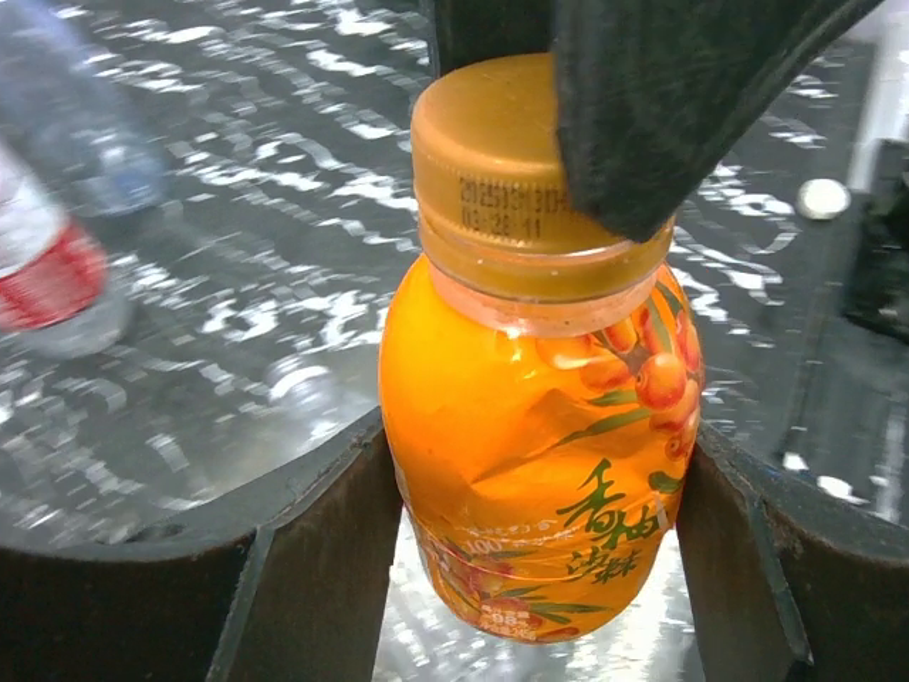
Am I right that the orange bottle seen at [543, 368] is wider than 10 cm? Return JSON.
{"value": false}
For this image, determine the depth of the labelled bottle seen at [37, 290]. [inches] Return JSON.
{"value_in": 12.2}
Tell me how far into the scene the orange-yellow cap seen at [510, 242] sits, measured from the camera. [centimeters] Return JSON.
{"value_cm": 8.0}
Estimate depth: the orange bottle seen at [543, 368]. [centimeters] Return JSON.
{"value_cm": 9.3}
